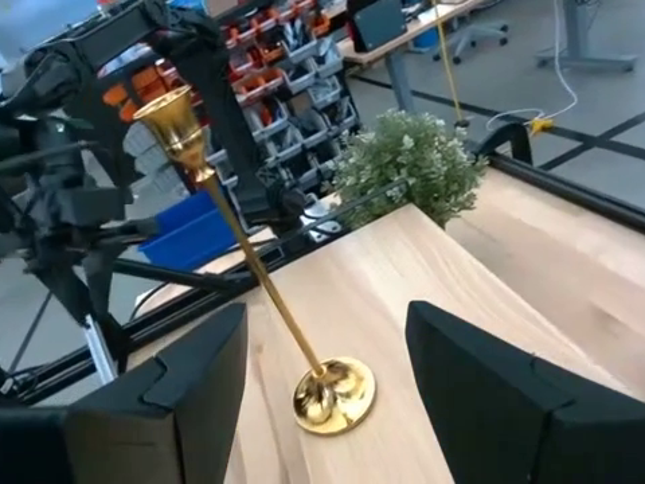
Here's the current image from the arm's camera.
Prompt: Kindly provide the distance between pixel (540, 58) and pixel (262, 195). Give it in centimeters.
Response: about 330.2 centimeters

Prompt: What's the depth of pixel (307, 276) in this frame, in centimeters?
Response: about 47.4 centimeters

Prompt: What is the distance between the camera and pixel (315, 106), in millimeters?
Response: about 2280 millimeters

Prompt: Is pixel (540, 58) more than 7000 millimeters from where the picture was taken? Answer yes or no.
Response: no

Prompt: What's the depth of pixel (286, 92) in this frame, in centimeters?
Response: about 224.3 centimeters

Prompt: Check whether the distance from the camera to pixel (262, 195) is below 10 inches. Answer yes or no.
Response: no

